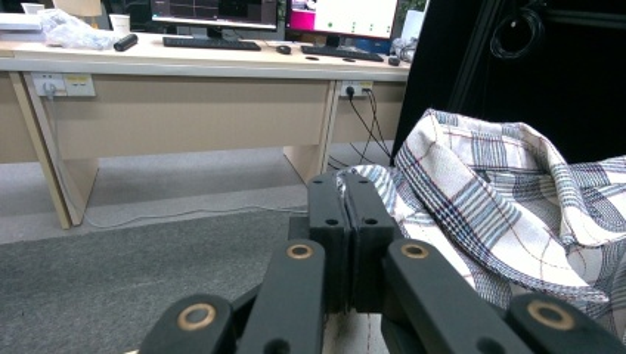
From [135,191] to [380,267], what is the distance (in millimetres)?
1888

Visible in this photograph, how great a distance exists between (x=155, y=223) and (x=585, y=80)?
175.8cm

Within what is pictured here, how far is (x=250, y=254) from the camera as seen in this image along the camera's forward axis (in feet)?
4.579

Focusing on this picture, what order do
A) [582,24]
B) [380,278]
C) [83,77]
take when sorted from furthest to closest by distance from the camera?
[83,77]
[582,24]
[380,278]

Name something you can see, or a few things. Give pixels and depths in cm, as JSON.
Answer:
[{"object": "desk", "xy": [183, 67], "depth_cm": 123.1}]

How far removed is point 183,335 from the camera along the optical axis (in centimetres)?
5.1

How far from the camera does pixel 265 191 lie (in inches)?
73.36

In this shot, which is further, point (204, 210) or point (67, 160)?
point (204, 210)

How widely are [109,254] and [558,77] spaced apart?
1804 millimetres

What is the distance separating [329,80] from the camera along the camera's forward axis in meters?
1.510

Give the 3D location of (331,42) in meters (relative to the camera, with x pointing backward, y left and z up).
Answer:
(-1.838, -0.110, 0.781)

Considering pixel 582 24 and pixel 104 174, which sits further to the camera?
pixel 104 174

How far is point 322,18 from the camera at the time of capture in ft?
5.650

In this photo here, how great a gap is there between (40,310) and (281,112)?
115.3cm

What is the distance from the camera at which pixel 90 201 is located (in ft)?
5.172

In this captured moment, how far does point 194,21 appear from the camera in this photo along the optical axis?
153.2 centimetres

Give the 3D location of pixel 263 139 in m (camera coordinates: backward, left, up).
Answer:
(-1.544, 0.235, 0.184)

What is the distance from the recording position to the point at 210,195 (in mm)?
1756
